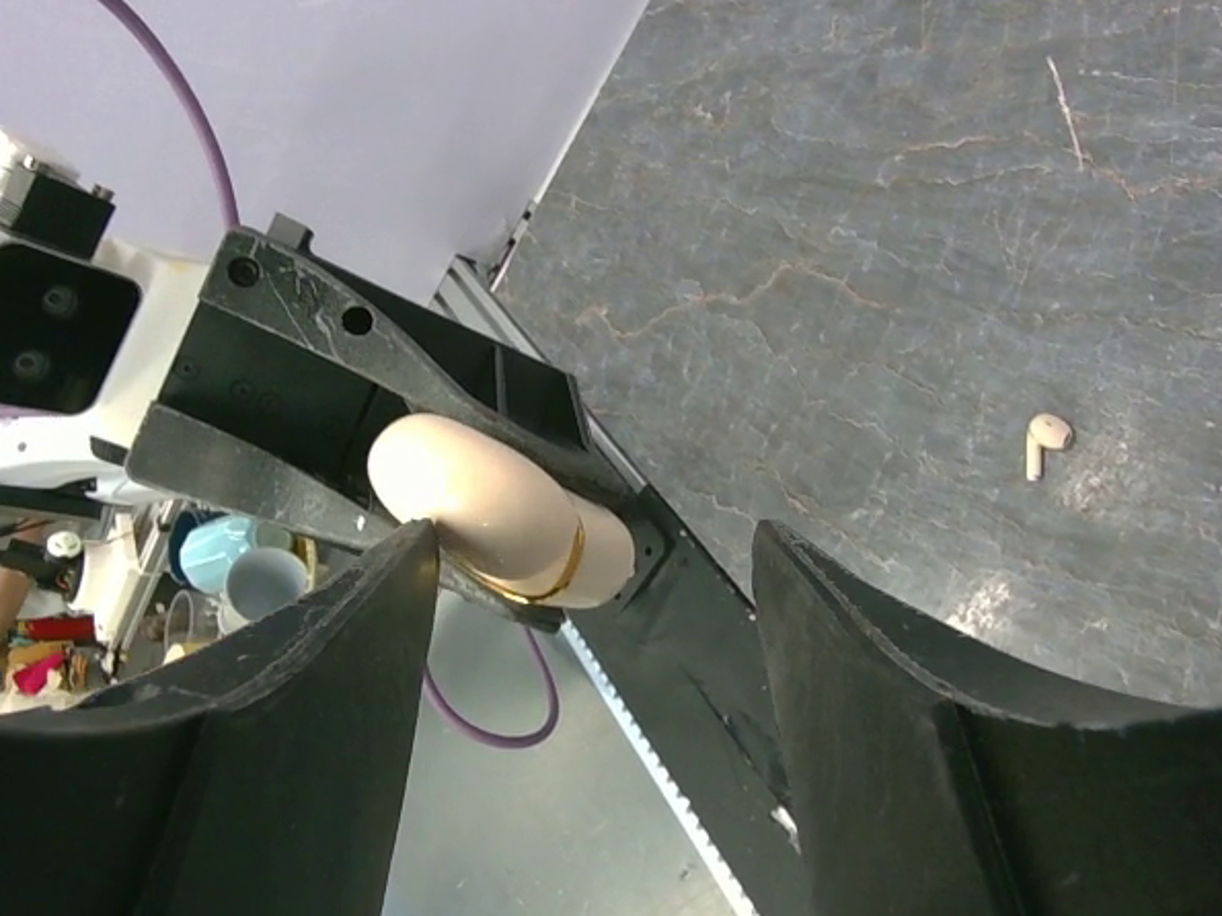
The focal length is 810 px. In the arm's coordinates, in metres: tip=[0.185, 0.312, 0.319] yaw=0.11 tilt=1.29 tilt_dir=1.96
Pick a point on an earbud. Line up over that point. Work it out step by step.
Earbud: at (1050, 434)
Spot straight below the gripper: (1082, 617)
Offset right in the image ≈ 0.005 m (measured parallel to the ground, though from here the point appears left of the landing spot)
Offset up in the image ≈ 0.082 m
Image right, in the arm's axes = (cos(yaw), sin(yaw)) = (cos(0.11), sin(0.11)) = (0.994, 0.110)
Image up, in the arm's axes = (-sin(yaw), cos(yaw)) = (-0.110, 0.994)
Move = offset right · image right + offset up · image up = 0.005 · (0.994, 0.110) + 0.082 · (-0.110, 0.994) = (-0.004, 0.082) m
New position = tip + move = (0.185, 0.312) + (-0.004, 0.082) = (0.181, 0.394) m
Distance to move = √((-0.004)² + 0.082²) = 0.082 m
Lined up already (within 0.02 m)? 0.082 ≥ 0.02, so no
